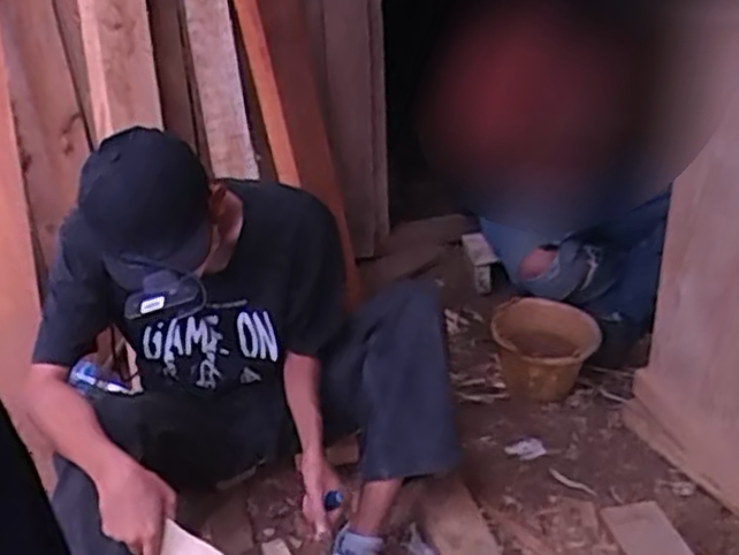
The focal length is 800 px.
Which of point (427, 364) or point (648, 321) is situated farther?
point (648, 321)

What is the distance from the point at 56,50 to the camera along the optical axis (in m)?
1.745

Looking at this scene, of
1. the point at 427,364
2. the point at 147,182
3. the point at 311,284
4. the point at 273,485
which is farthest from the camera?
the point at 273,485

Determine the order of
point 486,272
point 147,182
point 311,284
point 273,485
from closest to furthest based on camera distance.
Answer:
1. point 147,182
2. point 311,284
3. point 273,485
4. point 486,272

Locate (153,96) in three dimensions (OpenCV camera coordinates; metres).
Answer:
(-0.453, -0.380, 1.688)

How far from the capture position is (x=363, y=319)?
52.58 inches

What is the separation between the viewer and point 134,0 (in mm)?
1690

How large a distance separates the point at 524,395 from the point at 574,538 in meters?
0.343

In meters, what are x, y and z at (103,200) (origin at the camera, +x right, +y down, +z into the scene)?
(-0.352, -0.101, 1.061)

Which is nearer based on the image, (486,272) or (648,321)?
(648,321)

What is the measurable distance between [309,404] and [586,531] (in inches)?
22.00

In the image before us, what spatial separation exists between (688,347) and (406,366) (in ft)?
1.815

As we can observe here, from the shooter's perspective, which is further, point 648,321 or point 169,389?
point 648,321

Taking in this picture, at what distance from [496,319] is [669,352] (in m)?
0.428

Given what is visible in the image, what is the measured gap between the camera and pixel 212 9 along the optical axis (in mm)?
1769

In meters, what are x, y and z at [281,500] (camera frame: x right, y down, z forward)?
(-0.169, 0.428, 1.543)

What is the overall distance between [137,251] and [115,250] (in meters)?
0.033

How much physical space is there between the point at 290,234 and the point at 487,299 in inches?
29.42

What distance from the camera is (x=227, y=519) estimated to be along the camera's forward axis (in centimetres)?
150.8

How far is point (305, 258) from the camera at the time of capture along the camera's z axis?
4.488ft

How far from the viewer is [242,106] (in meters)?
1.781

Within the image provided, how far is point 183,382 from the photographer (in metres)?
1.390

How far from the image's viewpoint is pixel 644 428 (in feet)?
5.189
